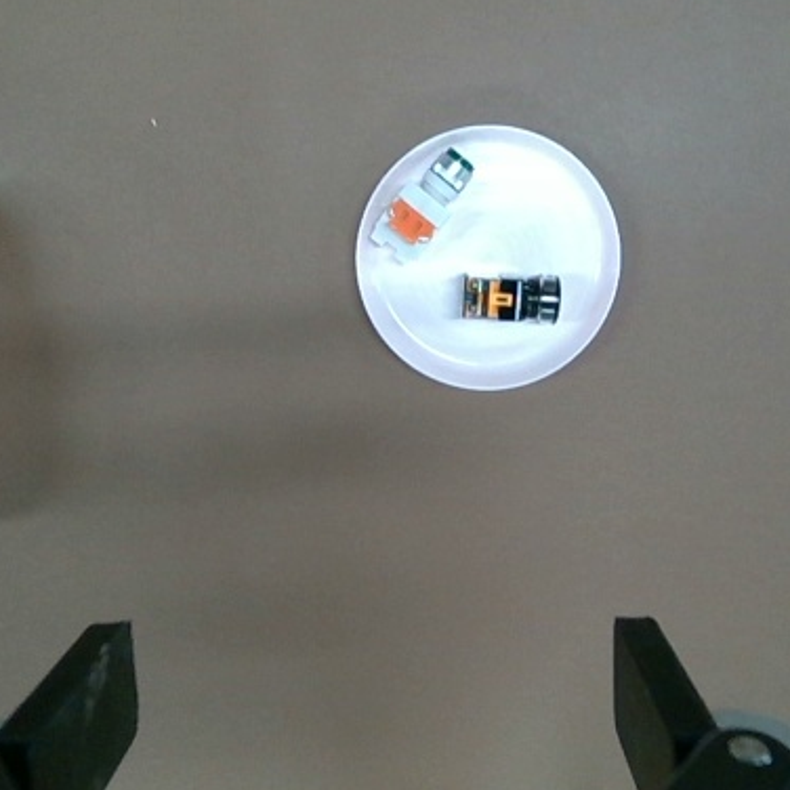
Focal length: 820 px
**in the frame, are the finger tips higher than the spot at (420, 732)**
Yes

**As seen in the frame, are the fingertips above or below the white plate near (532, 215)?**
Below

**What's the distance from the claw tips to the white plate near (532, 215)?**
About 445 millimetres

